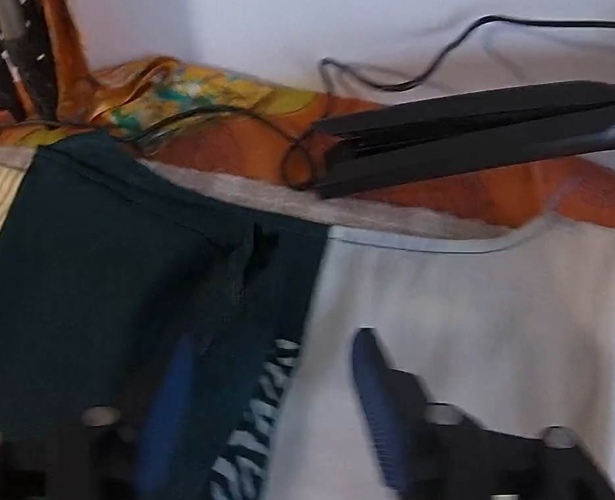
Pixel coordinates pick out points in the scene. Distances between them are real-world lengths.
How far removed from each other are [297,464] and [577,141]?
0.163m

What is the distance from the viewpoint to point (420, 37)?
0.184 meters

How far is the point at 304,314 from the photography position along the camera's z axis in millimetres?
144

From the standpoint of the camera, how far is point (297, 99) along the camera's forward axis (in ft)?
0.718

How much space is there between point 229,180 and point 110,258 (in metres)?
0.066

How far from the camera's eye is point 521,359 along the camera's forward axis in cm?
13.1

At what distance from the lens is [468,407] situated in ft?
0.406

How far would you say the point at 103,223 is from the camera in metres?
0.155

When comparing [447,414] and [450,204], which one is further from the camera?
[450,204]

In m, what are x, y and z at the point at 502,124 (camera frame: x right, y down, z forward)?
(0.084, -0.052, 0.153)

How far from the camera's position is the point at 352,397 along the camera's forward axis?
12.8cm

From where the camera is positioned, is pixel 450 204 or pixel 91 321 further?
pixel 450 204

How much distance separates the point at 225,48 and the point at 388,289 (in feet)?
0.547

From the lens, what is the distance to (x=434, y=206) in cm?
17.5

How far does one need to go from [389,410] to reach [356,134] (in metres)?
0.128

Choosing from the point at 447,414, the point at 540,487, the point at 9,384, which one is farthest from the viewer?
the point at 9,384

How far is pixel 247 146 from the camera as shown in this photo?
20.0 cm

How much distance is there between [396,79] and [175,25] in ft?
0.435

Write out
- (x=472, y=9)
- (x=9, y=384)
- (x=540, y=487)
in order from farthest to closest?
(x=472, y=9) → (x=9, y=384) → (x=540, y=487)

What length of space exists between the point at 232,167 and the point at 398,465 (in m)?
0.158

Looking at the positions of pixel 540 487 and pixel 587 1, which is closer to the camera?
pixel 540 487

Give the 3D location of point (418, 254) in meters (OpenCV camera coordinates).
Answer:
(0.044, 0.002, 0.158)

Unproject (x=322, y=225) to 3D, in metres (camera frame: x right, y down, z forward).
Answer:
(0.006, -0.010, 0.164)
